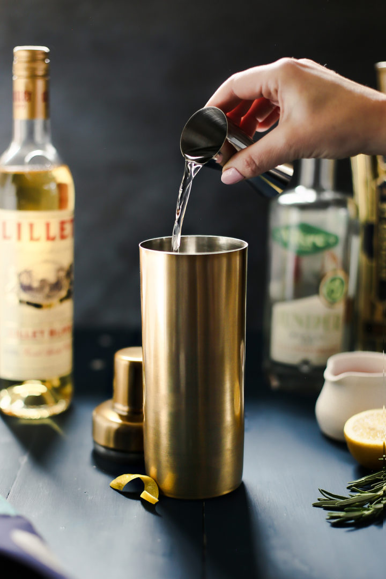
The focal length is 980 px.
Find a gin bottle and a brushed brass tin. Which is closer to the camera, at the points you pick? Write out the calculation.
Gin bottle: at (310, 277), depth ≈ 92.1 cm
Brushed brass tin: at (193, 363), depth ≈ 67.4 cm
Depths: 67.4 < 92.1
Answer: brushed brass tin
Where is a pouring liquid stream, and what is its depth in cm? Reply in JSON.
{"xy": [183, 201], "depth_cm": 73.8}
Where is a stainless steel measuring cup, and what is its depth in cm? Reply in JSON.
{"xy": [223, 145], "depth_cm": 71.2}
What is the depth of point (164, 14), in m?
0.998
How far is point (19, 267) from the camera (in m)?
0.835
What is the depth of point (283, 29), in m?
0.992
